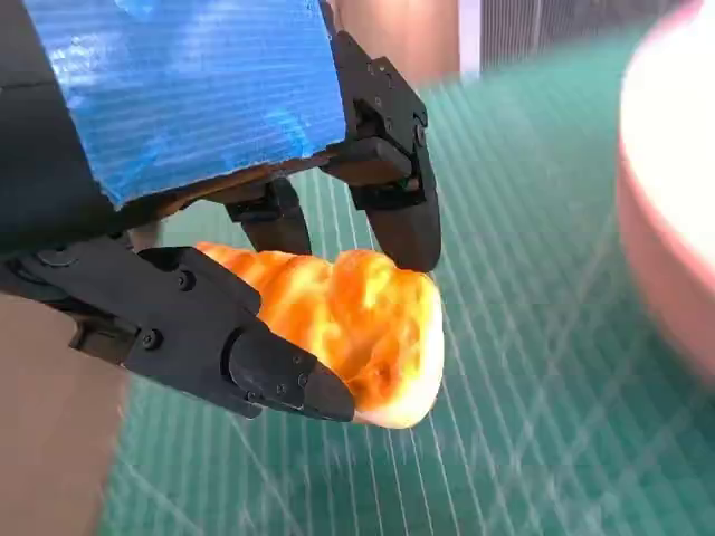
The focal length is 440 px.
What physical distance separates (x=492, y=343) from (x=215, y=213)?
0.711 ft

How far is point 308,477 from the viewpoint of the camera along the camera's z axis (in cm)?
19.4

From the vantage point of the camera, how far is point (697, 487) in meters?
0.165

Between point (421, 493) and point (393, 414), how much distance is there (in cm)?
6.4

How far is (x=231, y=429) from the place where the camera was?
0.214m

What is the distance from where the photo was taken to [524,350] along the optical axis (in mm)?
211

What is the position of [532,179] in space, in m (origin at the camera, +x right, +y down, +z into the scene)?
(0.113, -0.059, 0.280)

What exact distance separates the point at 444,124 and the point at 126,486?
0.304m

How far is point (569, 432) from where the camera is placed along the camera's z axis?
184 millimetres

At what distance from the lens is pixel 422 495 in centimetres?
18.1

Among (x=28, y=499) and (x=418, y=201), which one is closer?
(x=418, y=201)

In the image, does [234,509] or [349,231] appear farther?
[349,231]

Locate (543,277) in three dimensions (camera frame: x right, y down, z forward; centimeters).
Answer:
(10.0, 0.4, 23.3)

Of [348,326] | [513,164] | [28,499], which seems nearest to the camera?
[348,326]

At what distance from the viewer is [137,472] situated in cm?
21.0

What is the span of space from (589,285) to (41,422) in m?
0.303

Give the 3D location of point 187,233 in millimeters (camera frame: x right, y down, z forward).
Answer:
(-122, -27, 315)

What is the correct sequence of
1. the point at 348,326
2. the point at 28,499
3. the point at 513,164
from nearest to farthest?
the point at 348,326 < the point at 28,499 < the point at 513,164

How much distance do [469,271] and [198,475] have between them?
0.565ft

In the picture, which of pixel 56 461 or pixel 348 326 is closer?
pixel 348 326

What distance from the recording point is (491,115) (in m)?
0.328

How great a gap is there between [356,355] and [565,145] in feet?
0.766

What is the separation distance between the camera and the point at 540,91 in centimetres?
33.6
